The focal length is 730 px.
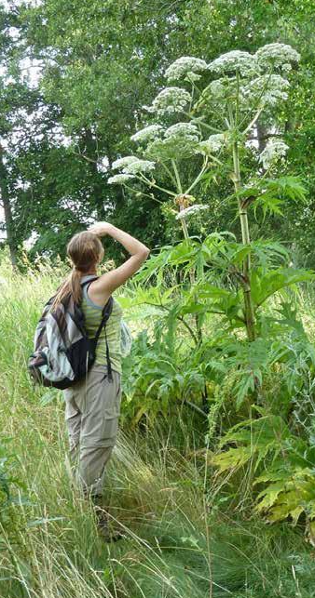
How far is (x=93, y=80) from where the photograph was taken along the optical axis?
18.7m

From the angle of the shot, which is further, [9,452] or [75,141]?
[75,141]

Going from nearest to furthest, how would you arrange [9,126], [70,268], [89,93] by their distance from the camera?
[70,268] < [89,93] < [9,126]

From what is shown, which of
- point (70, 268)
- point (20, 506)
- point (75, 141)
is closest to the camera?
point (20, 506)

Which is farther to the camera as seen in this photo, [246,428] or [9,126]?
[9,126]

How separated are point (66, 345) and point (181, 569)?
4.52 ft

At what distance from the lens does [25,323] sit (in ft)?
23.9

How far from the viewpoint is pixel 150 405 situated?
16.0ft

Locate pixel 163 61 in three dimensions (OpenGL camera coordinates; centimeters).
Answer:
(14, 536, -1655)

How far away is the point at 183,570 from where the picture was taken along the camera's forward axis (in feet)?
11.3

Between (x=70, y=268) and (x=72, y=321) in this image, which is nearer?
(x=72, y=321)

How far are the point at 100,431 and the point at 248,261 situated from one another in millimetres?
1298

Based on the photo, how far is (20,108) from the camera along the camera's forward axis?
90.7 ft

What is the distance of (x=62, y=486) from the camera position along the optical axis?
393 centimetres

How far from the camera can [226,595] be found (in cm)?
327

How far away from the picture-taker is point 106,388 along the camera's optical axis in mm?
4135

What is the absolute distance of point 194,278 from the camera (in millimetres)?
5265

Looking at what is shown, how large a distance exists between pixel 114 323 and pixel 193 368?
0.72 metres

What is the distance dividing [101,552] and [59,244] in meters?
21.8

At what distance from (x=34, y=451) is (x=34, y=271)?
6425mm

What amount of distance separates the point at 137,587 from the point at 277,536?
2.86 ft

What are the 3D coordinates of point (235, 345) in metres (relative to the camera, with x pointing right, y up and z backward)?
(0.44, -0.26, -4.11)

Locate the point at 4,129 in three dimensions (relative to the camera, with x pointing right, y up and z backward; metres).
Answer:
(-5.80, 6.42, -27.82)
